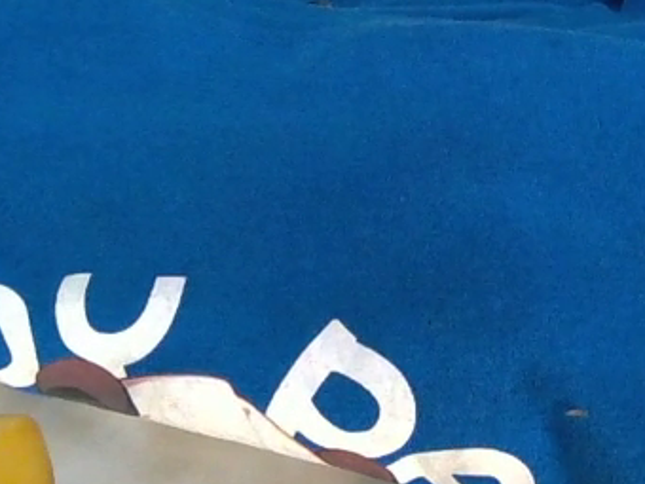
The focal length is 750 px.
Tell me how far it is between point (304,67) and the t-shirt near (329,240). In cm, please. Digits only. 4.8
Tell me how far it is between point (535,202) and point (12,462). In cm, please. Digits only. 10.3
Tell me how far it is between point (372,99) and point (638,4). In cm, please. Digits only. 8.9
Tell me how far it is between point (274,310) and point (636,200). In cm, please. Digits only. 7.8
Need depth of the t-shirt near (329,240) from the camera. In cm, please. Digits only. 15.8
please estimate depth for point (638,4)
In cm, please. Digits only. 19.8
